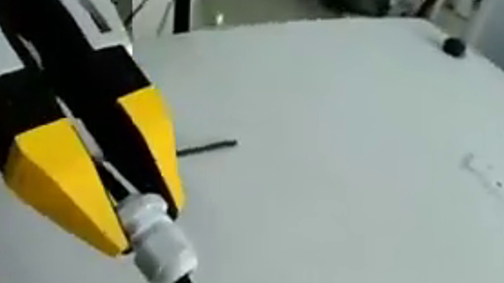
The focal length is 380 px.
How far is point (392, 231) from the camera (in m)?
0.35
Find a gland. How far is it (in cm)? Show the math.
Pixel: (156, 249)
Edge pixels: (127, 198), (179, 278)
Apparent size = √((179 − 127)² + (278 − 198)²) = 95 px
Real size ≈ 3.1 cm
Depth = focal length × real size / apparent size = 380 × 3.1 / 95 = 12.4 cm
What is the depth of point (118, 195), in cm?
13.0
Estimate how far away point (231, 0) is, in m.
2.97
